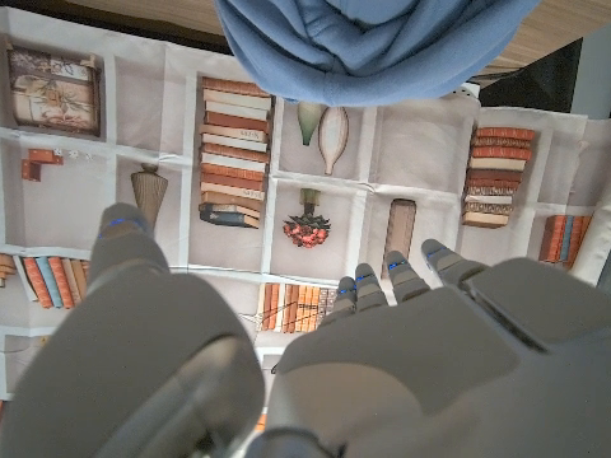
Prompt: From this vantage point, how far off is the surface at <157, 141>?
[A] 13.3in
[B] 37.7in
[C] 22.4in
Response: C

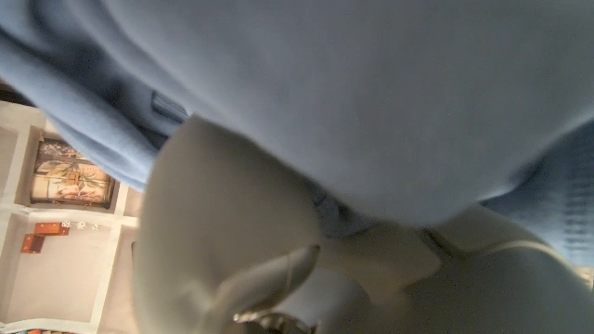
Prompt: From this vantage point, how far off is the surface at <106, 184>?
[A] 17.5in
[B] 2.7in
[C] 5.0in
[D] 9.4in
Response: A

